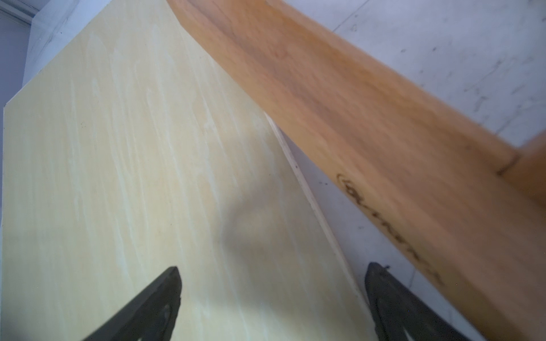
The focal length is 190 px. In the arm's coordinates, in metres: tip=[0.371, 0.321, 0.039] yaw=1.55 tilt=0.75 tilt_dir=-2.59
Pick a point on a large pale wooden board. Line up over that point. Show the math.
Large pale wooden board: at (150, 179)
Going straight down, the gripper lands at: (284, 265)
Offset right in the picture ≈ -0.109 m
Offset up in the picture ≈ 0.049 m
Picture right, in the arm's axes = (cos(yaw), sin(yaw)) = (cos(1.55), sin(1.55)) = (0.021, 1.000)
Picture up, in the arm's axes = (-sin(yaw), cos(yaw)) = (-1.000, 0.021)
Move = offset right * picture right + offset up * picture up = -0.109 * (0.021, 1.000) + 0.049 * (-1.000, 0.021) = (-0.051, -0.108) m
New position = tip + move = (0.371, 0.321) + (-0.051, -0.108) = (0.320, 0.213) m
Distance to move = sqrt((-0.051)^2 + (-0.108)^2) = 0.119 m
Already lined up (within 0.02 m)? 0.119 >= 0.02, so no
